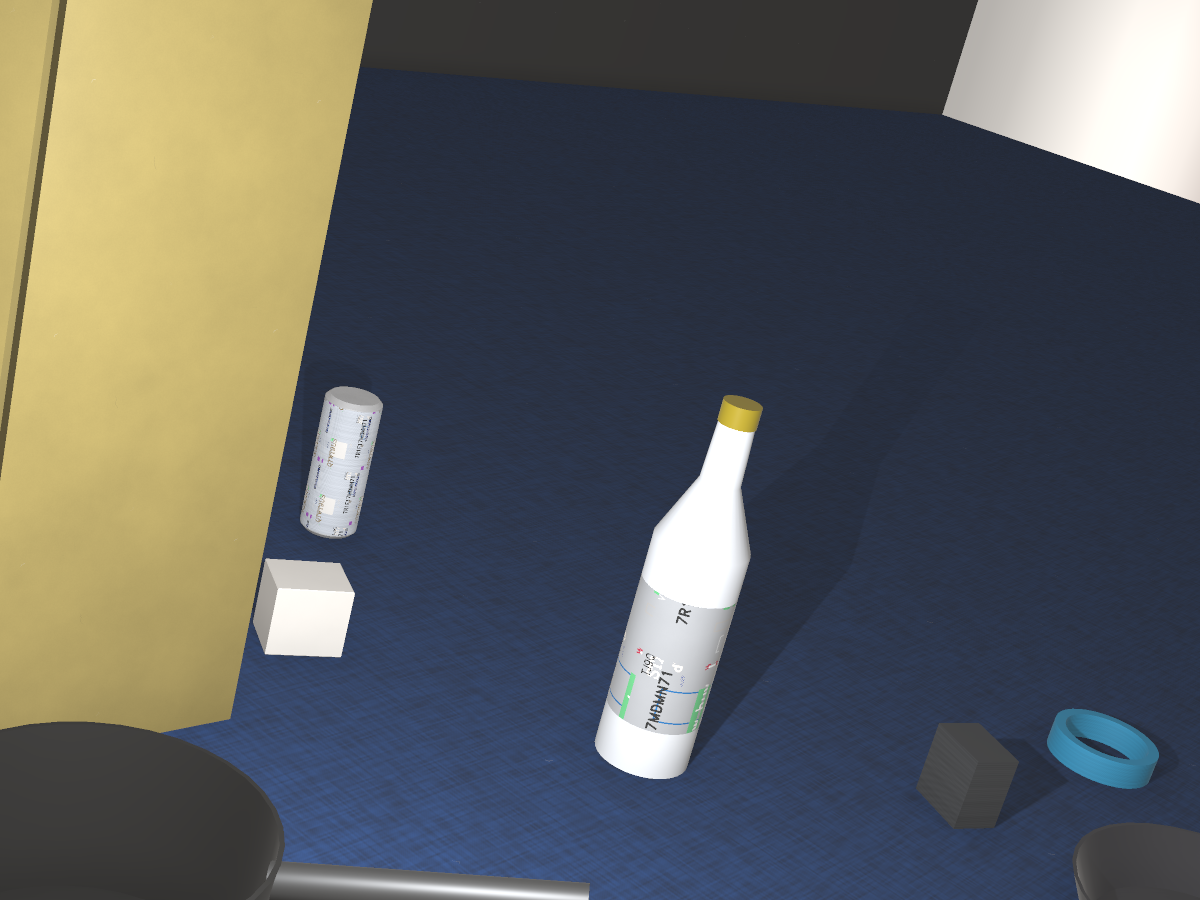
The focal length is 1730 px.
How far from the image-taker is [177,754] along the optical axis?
3.337 ft

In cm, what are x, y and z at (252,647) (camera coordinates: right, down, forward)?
(-27.6, 15.7, 137.7)

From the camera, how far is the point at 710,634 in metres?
1.303

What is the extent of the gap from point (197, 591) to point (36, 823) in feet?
0.735

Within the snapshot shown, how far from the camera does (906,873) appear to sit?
51.28 inches

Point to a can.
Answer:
[341,462]

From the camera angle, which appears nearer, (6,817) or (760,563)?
(6,817)

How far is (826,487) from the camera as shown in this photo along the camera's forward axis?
2.081 m

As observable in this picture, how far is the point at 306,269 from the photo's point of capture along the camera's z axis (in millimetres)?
1147

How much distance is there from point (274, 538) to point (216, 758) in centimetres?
57.8

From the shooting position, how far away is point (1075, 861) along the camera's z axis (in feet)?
4.231

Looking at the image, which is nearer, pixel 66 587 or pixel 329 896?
pixel 329 896

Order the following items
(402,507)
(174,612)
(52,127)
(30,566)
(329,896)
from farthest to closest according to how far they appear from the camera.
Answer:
1. (402,507)
2. (174,612)
3. (30,566)
4. (52,127)
5. (329,896)

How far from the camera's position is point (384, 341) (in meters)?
2.184

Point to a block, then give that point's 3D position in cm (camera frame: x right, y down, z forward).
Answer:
(967,775), at (29.1, 25.8, 137.3)

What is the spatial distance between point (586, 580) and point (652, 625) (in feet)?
1.171

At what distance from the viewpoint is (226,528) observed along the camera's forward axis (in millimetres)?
1193

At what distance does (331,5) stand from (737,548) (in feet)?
1.605

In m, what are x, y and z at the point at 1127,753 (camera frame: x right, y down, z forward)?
(0.483, 0.278, 1.587)
